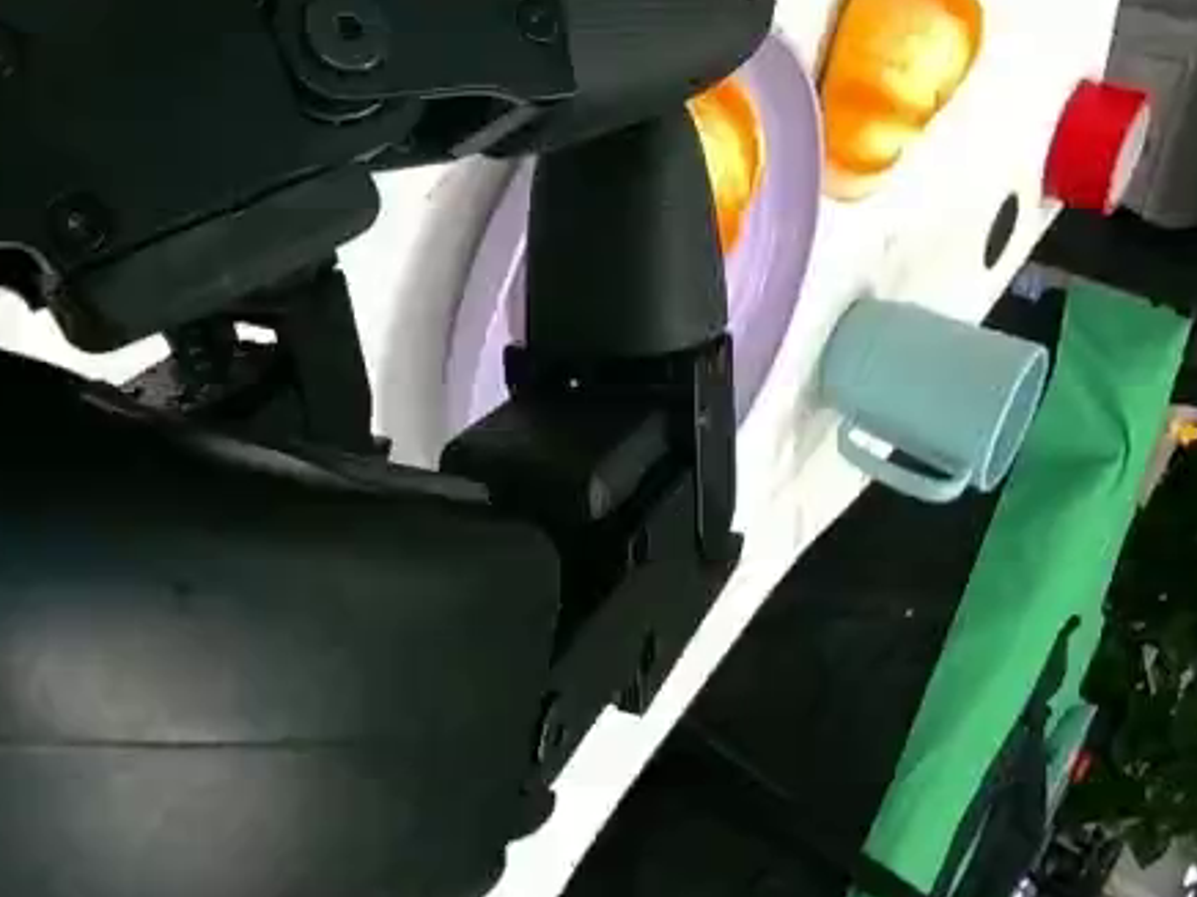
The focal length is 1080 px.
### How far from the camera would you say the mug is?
54.8 centimeters, roughly.

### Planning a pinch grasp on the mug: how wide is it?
Close to 11.5 centimeters.

